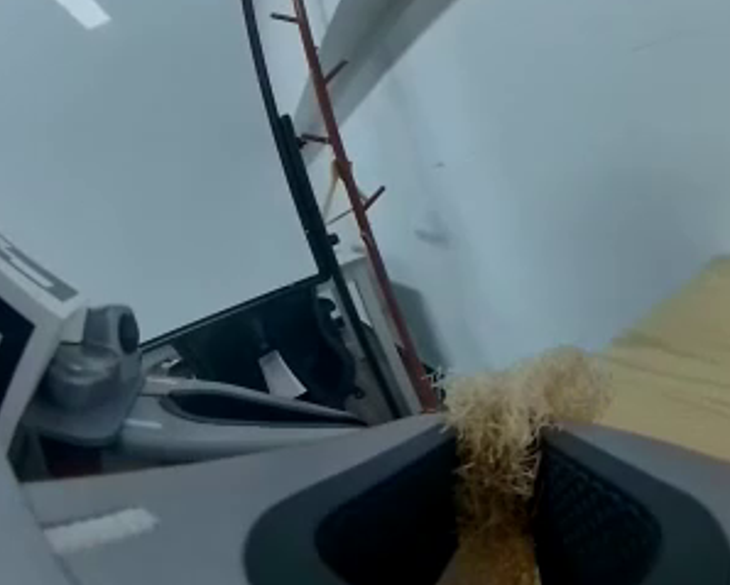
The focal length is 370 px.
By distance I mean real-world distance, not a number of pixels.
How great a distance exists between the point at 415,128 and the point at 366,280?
62.3cm

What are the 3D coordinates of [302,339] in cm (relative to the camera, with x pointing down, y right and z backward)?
(13.7, -18.5, -115.1)

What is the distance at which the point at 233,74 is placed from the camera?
639 mm

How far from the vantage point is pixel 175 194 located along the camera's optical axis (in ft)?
2.156

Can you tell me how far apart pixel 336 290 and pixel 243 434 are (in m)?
0.610

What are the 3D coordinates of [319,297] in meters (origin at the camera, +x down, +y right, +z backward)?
(0.015, -0.137, -1.176)

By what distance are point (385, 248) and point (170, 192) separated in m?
1.062

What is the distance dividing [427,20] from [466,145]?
12.34 inches

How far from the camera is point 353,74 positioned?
120.1cm

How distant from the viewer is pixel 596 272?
1.852ft

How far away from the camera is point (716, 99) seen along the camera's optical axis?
252 mm

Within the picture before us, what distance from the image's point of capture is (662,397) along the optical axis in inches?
8.66

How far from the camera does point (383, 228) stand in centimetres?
154.0

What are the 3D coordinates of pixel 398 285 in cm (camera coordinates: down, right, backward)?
(-3.1, 14.4, -167.6)

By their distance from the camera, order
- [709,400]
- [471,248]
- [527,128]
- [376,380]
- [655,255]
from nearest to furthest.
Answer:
1. [709,400]
2. [655,255]
3. [527,128]
4. [376,380]
5. [471,248]

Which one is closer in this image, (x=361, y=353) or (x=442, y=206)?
(x=361, y=353)

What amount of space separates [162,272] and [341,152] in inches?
21.70

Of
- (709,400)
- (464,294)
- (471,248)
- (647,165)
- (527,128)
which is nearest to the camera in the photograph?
(709,400)

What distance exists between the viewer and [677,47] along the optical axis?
0.267 metres

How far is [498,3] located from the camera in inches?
19.63

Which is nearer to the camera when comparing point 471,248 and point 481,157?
point 481,157

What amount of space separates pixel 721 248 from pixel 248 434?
0.531m

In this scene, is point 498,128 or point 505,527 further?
point 498,128
